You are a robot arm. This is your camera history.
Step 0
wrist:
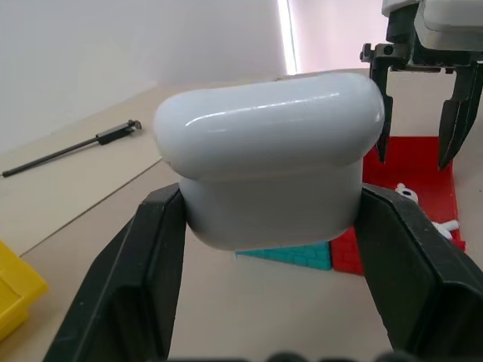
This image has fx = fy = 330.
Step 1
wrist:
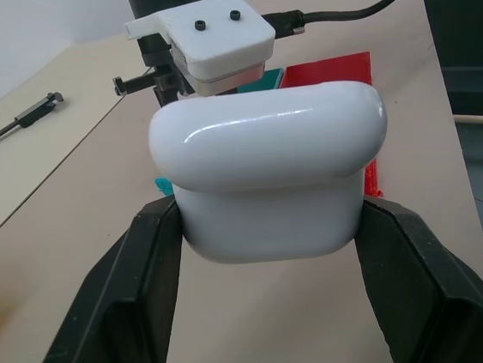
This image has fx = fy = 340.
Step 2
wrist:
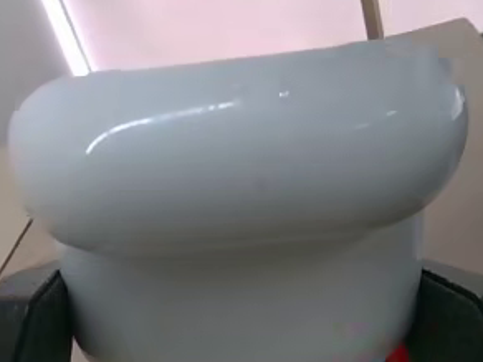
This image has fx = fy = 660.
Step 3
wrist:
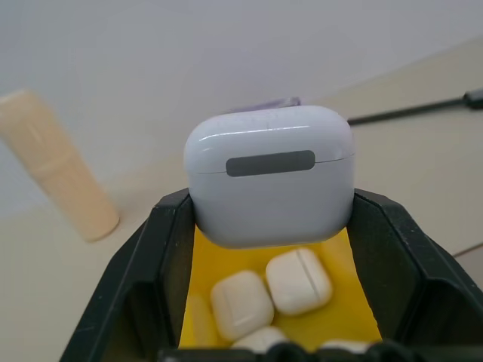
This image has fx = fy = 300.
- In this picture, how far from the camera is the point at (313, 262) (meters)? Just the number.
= 0.210
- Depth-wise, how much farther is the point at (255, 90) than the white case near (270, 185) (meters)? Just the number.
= 0.397
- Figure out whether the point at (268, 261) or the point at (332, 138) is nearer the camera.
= point at (332, 138)
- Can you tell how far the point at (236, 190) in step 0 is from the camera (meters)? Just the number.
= 0.084
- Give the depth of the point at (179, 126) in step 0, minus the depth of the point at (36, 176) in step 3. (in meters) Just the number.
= -0.234
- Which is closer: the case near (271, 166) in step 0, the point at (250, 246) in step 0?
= case near (271, 166) in step 0
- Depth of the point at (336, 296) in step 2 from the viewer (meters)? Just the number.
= 0.085
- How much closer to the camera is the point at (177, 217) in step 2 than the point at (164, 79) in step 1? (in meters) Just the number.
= 0.151
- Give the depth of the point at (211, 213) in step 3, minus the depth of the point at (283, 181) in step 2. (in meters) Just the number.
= 0.020
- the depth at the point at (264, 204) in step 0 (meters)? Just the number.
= 0.087
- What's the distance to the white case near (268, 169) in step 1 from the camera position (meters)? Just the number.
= 0.070
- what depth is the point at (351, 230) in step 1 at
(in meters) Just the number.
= 0.090
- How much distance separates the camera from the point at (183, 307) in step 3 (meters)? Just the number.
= 0.074
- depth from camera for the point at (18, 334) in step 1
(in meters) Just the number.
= 0.207
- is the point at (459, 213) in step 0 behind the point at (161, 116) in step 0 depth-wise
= Yes.
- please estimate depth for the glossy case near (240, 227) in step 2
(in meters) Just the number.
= 0.071
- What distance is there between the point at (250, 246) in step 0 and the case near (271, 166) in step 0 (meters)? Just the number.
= 0.033
